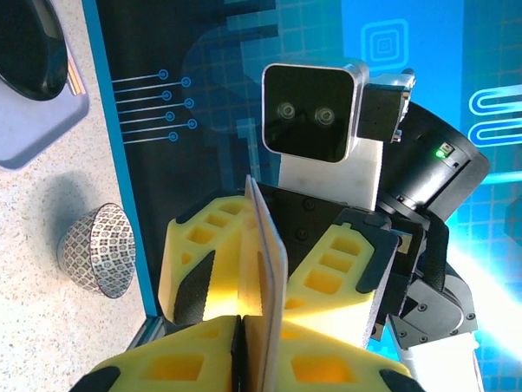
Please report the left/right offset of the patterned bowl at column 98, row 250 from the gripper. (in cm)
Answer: 19.2 cm to the left
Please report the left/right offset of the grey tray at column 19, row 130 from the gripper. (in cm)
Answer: 24.6 cm to the left
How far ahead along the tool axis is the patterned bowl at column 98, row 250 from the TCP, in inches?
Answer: 11.2 in
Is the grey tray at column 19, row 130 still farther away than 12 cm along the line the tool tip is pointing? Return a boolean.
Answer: true
